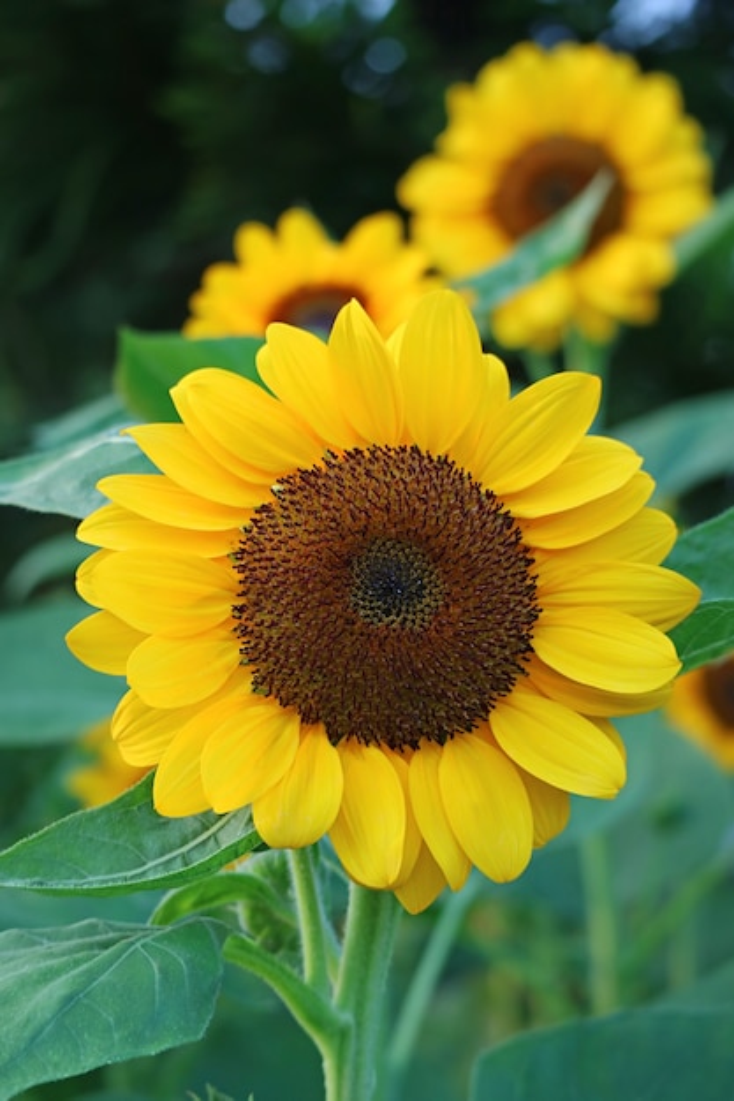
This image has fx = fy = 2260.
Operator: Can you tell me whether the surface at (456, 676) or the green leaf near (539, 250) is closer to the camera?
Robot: the surface at (456, 676)
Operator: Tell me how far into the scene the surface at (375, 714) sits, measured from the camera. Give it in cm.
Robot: approx. 52.8 cm
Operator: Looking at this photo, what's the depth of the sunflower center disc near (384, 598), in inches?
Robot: approx. 21.3 in
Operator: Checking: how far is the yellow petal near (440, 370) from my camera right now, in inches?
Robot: approx. 20.7 in
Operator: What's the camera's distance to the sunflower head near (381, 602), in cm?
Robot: approx. 54.0 cm
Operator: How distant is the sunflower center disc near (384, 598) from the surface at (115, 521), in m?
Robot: approx. 0.067 m
